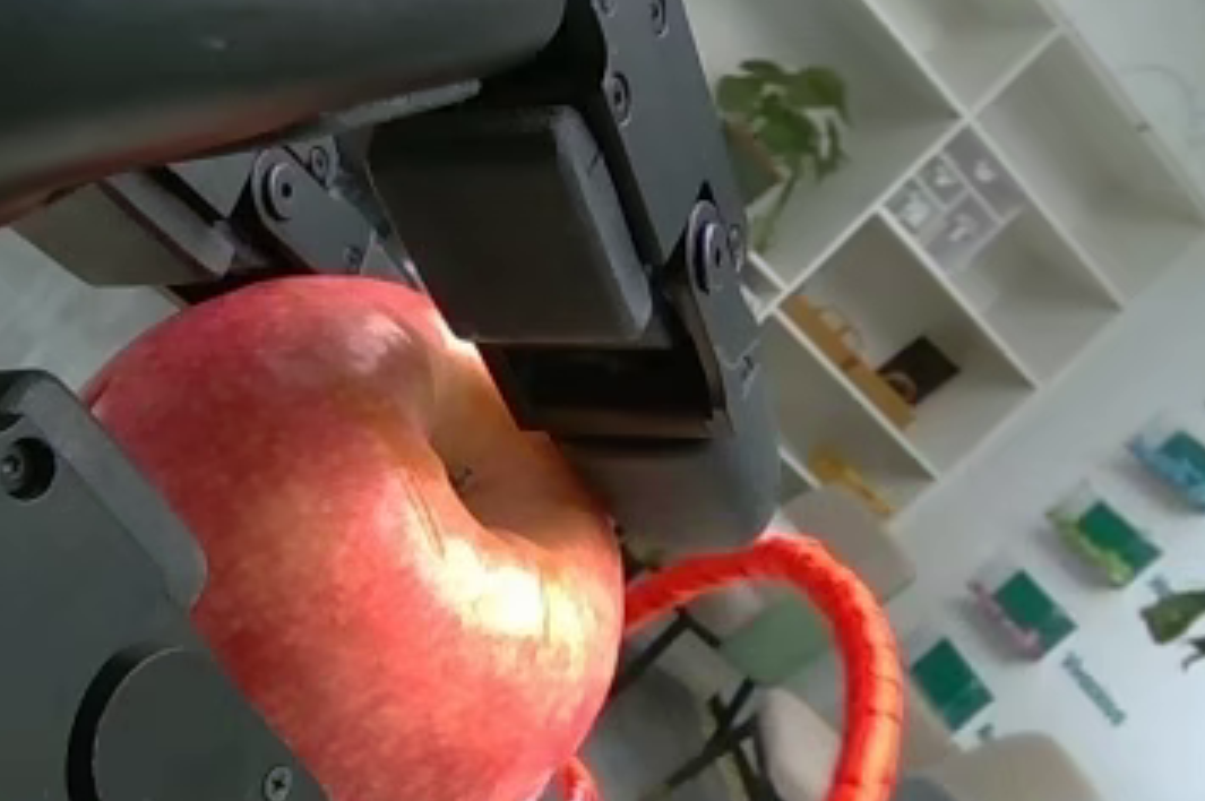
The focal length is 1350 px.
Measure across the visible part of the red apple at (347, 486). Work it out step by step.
Real size ~ 6.6 cm
Edges: (225, 295), (541, 790)
Apparent size = sqrt((541 - 225)**2 + (790 - 295)**2) = 587 px
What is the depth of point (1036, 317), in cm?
407.3
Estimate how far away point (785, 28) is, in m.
3.75
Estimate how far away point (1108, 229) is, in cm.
401.4
